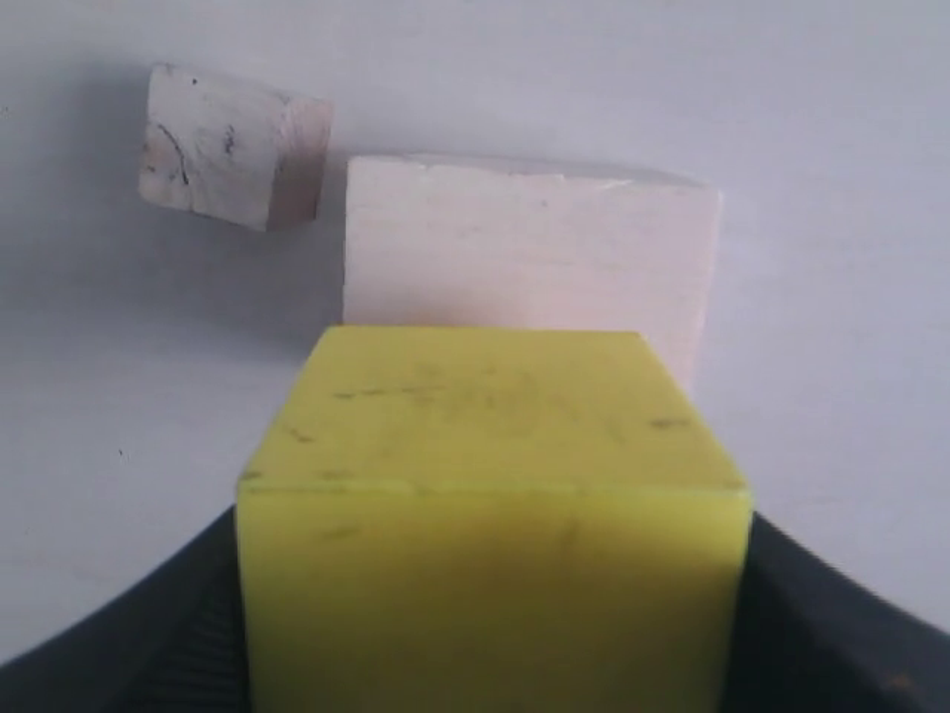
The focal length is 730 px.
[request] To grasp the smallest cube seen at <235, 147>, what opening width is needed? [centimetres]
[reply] 5.3 cm.
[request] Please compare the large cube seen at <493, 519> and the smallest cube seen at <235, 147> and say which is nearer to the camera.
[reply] The large cube.
